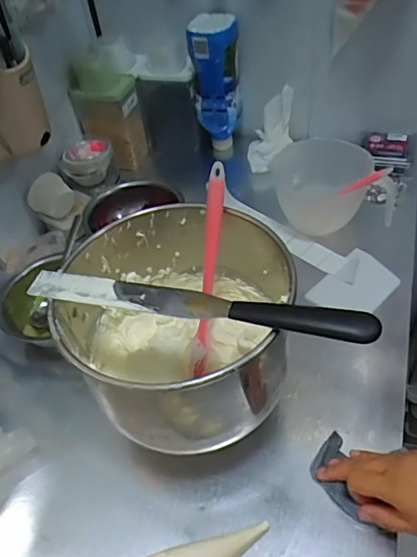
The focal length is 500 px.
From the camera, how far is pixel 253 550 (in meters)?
0.503

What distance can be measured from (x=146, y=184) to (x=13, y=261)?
0.840 feet

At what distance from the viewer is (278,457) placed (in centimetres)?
56.7

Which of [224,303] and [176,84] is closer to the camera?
[224,303]

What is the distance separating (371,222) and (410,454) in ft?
1.595

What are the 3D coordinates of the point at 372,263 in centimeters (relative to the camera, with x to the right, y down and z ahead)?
(24.3, -2.2, 74.0)

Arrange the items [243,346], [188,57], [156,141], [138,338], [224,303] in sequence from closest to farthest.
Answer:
[224,303] < [243,346] < [138,338] < [188,57] < [156,141]

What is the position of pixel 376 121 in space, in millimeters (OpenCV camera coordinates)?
(340, -317, 1012)

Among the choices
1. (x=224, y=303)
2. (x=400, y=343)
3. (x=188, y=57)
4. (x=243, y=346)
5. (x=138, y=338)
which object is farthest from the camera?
(x=400, y=343)

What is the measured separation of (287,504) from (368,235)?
0.527m

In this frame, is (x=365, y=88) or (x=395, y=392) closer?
(x=365, y=88)

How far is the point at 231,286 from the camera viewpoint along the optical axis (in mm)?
619

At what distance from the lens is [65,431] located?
804 millimetres

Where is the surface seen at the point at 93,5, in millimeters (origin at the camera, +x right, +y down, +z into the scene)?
(-225, -534, 988)

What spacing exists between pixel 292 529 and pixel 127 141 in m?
0.748

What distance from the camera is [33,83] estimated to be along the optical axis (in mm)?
653

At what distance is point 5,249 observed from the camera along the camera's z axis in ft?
2.568

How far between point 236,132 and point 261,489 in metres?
0.729

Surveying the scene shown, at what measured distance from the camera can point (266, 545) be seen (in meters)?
0.501

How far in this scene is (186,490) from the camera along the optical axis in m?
0.546

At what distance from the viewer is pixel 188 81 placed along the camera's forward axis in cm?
94.9

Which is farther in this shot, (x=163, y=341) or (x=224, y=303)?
(x=163, y=341)

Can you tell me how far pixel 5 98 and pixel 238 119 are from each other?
1.547 feet
